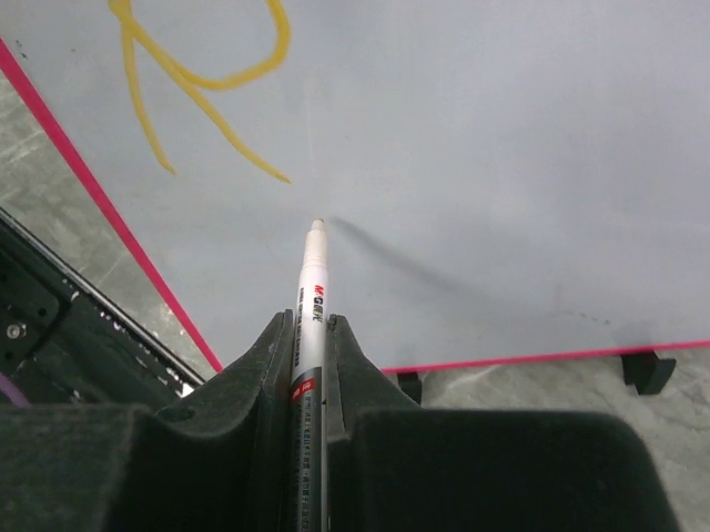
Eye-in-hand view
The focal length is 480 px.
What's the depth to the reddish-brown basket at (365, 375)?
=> I can't spot any reddish-brown basket.
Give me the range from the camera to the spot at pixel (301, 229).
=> 206 millimetres
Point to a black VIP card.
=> I can't tell, because I don't see any black VIP card.
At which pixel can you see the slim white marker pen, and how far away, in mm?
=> (314, 278), 153 millimetres
